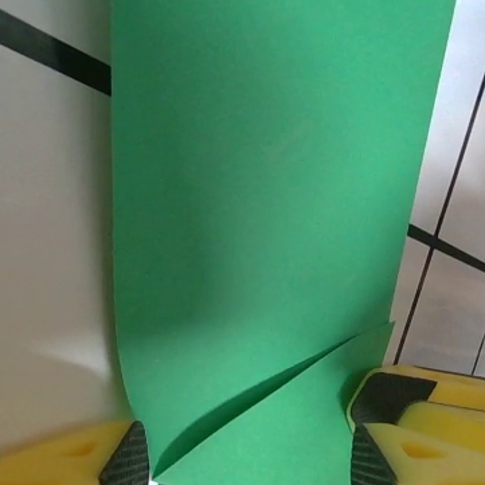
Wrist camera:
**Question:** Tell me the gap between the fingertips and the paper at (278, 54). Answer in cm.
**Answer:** About 7.1 cm

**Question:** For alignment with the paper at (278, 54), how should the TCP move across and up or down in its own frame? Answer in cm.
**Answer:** 0.5 cm right, then 6.2 cm up

